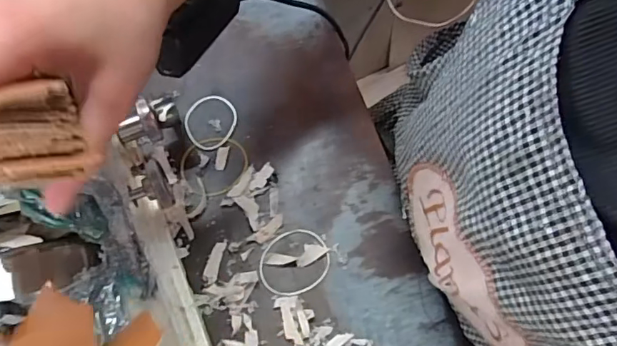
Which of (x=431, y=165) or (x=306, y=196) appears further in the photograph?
(x=306, y=196)

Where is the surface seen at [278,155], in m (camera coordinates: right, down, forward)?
(-0.025, -0.014, 0.421)

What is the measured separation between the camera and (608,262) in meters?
0.189

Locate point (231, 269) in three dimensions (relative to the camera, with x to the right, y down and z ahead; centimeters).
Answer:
(-5.9, 7.4, 38.5)

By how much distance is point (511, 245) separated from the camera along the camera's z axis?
0.734 feet

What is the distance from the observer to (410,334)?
0.369 meters

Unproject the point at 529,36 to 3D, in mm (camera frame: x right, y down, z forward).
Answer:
(96, -59, 221)

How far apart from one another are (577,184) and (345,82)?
278 mm

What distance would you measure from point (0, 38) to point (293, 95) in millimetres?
282

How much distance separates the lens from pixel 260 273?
38.3cm

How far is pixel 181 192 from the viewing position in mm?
407

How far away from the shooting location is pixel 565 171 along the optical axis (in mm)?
200

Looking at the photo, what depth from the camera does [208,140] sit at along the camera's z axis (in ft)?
1.398

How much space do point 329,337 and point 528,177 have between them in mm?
206

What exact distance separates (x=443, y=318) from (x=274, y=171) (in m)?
0.172

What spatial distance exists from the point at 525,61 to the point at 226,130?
0.267 m

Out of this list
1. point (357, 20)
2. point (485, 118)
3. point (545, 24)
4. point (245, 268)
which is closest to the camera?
point (545, 24)

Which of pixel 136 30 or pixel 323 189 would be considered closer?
pixel 136 30

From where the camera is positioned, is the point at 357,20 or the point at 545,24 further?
the point at 357,20

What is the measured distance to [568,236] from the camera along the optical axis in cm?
20.2

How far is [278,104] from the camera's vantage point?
0.444 m

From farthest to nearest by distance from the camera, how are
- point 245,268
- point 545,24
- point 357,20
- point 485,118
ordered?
point 357,20 > point 245,268 > point 485,118 > point 545,24

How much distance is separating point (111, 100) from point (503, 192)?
0.583 feet
